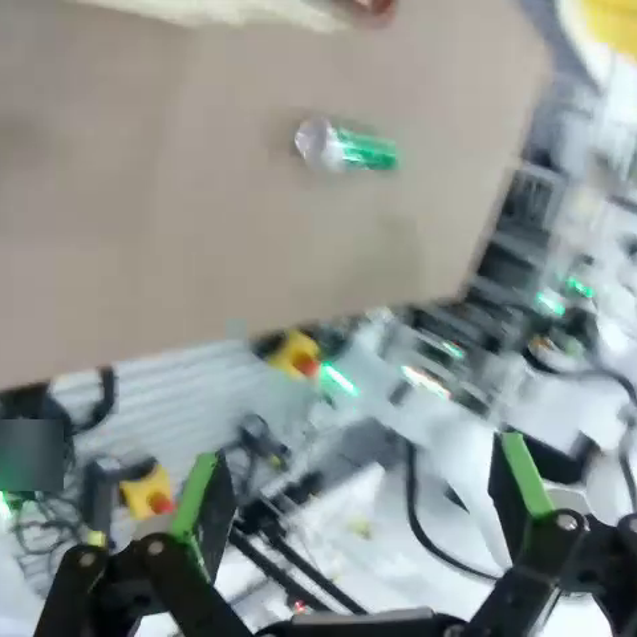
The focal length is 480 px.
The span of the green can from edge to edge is 4.8 cm.
